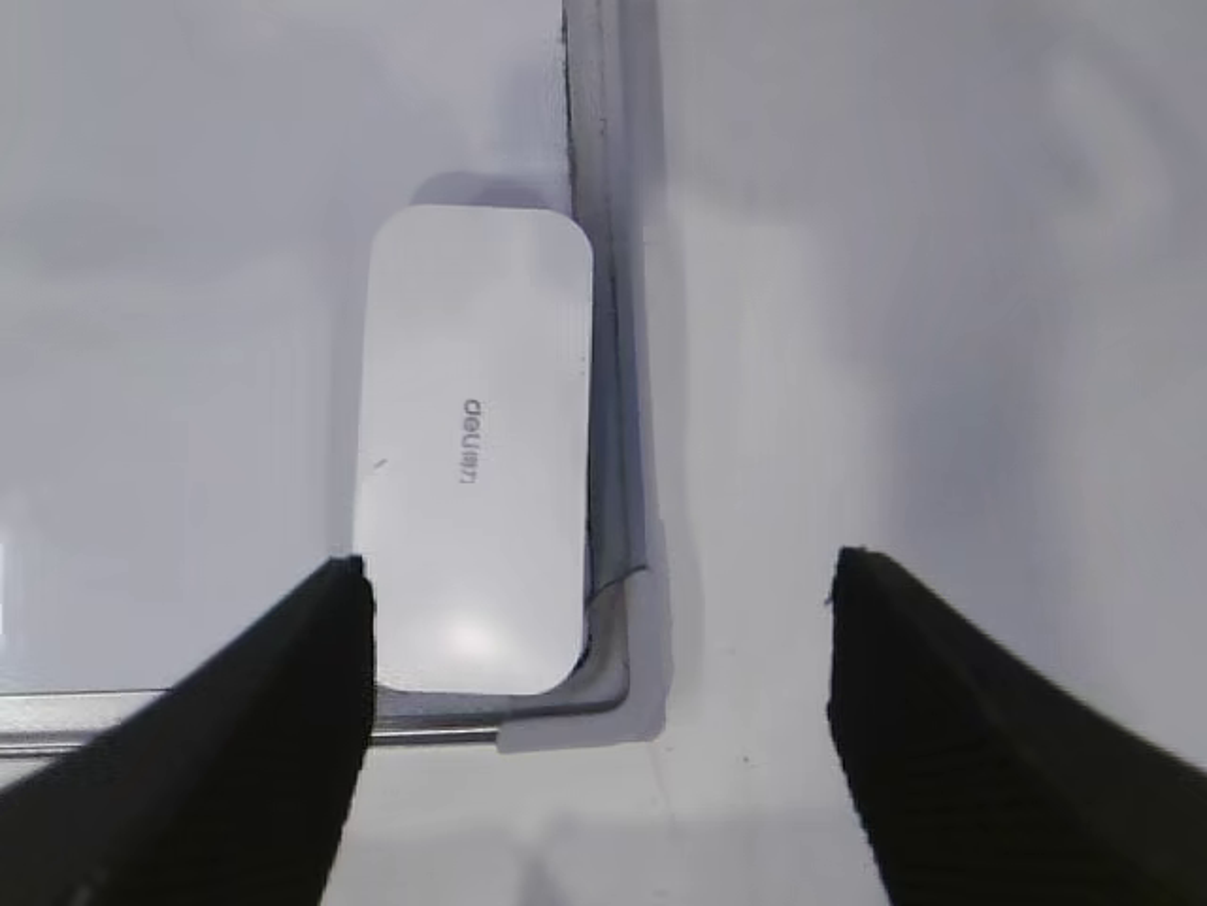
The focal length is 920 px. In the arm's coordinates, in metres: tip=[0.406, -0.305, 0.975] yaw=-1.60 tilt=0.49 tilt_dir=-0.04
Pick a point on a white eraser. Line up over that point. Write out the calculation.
White eraser: pixel (474, 470)
Going straight down, the gripper lands at: (587, 540)
Offset right in the picture ≈ -0.031 m
Offset up in the picture ≈ 0.018 m
Picture right, in the arm's axes = (cos(yaw), sin(yaw)) = (cos(-1.60), sin(-1.60)) = (-0.029, -1.000)
Picture up, in the arm's axes = (-sin(yaw), cos(yaw)) = (1.000, -0.029)
Move = offset right · picture right + offset up · picture up = -0.031 · (-0.029, -1.000) + 0.018 · (1.000, -0.029) = (0.019, 0.030) m
Goal = tip + move = (0.406, -0.305) + (0.019, 0.030) = (0.425, -0.275) m
Distance to move = √(0.019² + 0.030²) = 0.036 m
Lined up already (within 0.02 m)? 0.036 ≥ 0.02, so no
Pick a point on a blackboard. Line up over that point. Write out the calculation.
Blackboard: pixel (191, 227)
Going straight down, the gripper lands at: (587, 540)
Offset right in the picture ≈ -0.121 m
Offset up in the picture ≈ 0.094 m
Picture right, in the arm's axes = (cos(yaw), sin(yaw)) = (cos(-1.60), sin(-1.60)) = (-0.029, -1.000)
Picture up, in the arm's axes = (-sin(yaw), cos(yaw)) = (1.000, -0.029)
Move = offset right · picture right + offset up · picture up = -0.121 · (-0.029, -1.000) + 0.094 · (1.000, -0.029) = (0.098, 0.118) m
Goal = tip + move = (0.406, -0.305) + (0.098, 0.118) = (0.504, -0.187) m
Distance to move = √(0.098² + 0.118²) = 0.153 m
Lined up already (within 0.02 m)? 0.153 ≥ 0.02, so no
